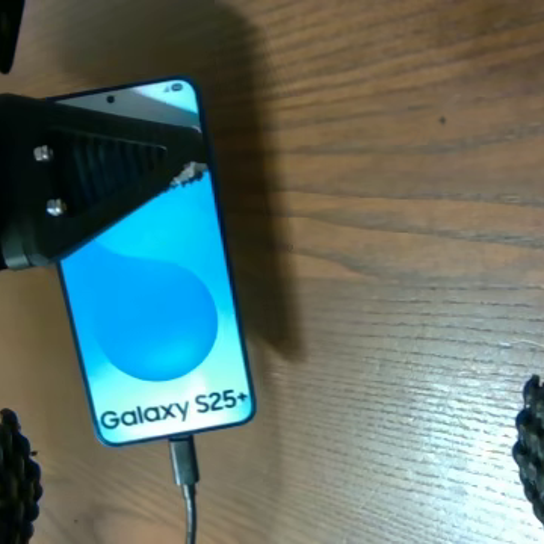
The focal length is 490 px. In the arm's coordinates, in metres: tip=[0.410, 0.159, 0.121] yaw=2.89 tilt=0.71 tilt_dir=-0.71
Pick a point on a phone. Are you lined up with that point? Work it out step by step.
Phone: at (147, 281)
Going straight down, the gripper lands at: (456, 323)
Offset right in the image ≈ -0.113 m
Offset up in the image ≈ 0.013 m
Image right, in the arm's axes = (cos(yaw), sin(yaw)) = (cos(2.89), sin(2.89)) = (-0.969, 0.249)
Image up, in the arm's axes = (-sin(yaw), cos(yaw)) = (-0.249, -0.969)
Move = offset right × image right + offset up × image up = -0.113 × (-0.969, 0.249) + 0.013 × (-0.249, -0.969) = (0.106, -0.041) m
Goal = tip + move = (0.410, 0.159) + (0.106, -0.041) = (0.516, 0.118) m
Distance to move = √(0.106² + (-0.041)²) = 0.114 m
Lined up (within 0.02 m)? 0.114 ≥ 0.02, so no
